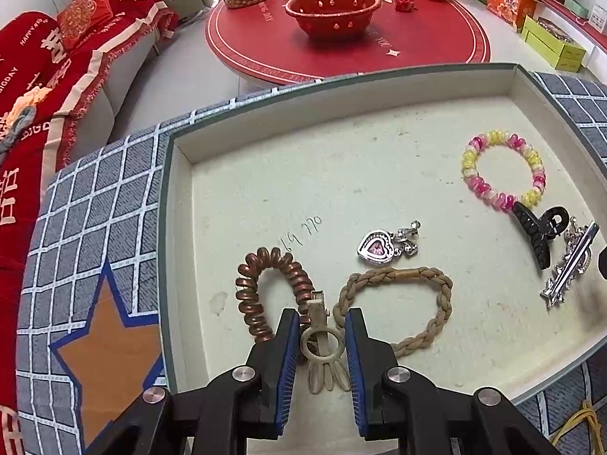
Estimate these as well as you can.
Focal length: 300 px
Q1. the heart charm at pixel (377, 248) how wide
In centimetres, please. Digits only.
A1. 1.9

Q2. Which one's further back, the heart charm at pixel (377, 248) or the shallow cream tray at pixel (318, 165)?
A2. shallow cream tray

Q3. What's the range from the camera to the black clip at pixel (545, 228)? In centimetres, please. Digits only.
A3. 13.6

